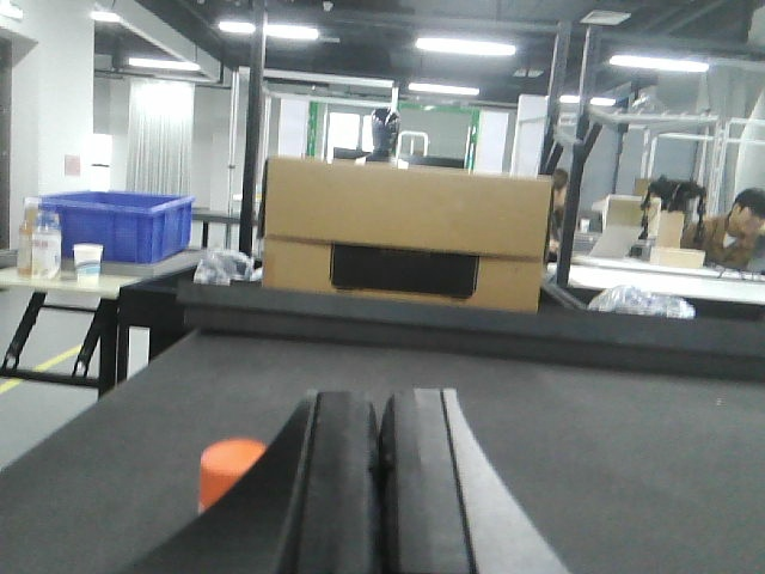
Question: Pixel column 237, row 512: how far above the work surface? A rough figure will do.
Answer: 229 millimetres.

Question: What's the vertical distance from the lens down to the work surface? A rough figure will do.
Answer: 273 millimetres.

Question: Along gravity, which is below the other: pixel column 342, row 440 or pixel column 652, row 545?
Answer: Pixel column 652, row 545.

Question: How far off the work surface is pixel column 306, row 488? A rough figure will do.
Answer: 230 millimetres.

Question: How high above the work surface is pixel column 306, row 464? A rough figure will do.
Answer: 230 millimetres.

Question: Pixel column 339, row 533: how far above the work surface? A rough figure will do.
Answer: 228 millimetres.

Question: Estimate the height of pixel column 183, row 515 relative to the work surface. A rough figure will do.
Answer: 0 millimetres.

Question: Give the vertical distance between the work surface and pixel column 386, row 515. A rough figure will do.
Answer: 229 millimetres.

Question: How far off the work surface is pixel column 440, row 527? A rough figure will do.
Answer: 230 millimetres.

